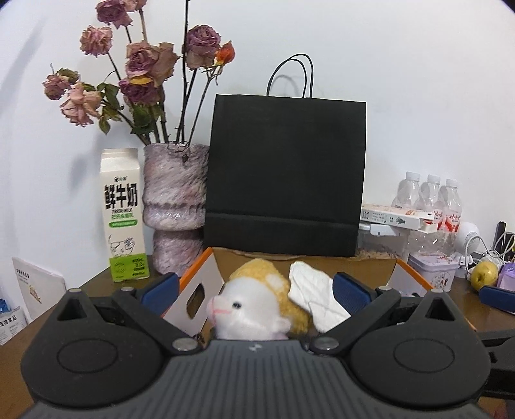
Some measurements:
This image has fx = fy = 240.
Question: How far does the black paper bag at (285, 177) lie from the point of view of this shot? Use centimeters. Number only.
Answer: 37

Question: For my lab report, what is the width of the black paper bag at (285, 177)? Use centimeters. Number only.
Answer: 25

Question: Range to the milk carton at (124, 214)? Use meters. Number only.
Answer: 0.36

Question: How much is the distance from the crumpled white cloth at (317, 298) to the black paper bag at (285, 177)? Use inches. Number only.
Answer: 8

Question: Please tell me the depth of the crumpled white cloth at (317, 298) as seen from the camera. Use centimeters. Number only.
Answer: 23

